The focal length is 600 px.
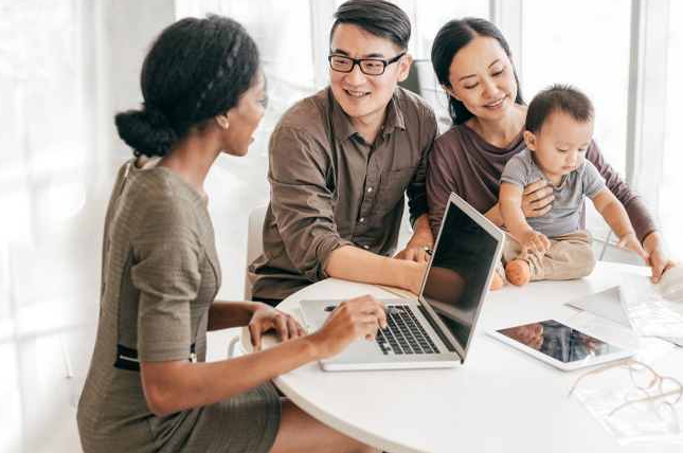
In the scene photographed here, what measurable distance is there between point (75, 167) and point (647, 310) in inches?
93.6

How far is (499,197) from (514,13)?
2744 millimetres

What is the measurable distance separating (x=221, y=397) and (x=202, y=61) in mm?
584

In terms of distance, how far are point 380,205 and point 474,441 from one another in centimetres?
114

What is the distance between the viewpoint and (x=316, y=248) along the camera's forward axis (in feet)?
5.22

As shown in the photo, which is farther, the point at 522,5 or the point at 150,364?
the point at 522,5

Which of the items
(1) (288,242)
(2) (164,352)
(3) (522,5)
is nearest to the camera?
(2) (164,352)

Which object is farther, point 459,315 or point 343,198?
point 343,198

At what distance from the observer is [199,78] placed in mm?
1063

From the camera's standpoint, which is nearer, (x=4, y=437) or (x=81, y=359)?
(x=4, y=437)

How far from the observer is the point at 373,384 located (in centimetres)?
102

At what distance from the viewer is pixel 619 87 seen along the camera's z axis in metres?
3.11

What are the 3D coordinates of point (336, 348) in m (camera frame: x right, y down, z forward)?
(-0.01, 0.21, 1.02)

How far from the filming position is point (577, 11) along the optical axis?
341cm

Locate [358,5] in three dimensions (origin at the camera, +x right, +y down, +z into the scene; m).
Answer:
(0.05, -0.64, 1.72)

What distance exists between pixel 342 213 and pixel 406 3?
455 cm

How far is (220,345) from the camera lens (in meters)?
2.73

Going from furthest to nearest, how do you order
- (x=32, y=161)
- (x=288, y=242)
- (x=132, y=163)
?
(x=32, y=161) > (x=288, y=242) > (x=132, y=163)

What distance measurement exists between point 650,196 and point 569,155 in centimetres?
162

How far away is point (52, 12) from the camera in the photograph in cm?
251

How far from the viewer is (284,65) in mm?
6415

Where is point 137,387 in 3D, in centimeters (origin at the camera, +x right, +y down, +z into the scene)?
(-36, 29, 107)

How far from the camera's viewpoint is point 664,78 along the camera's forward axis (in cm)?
282
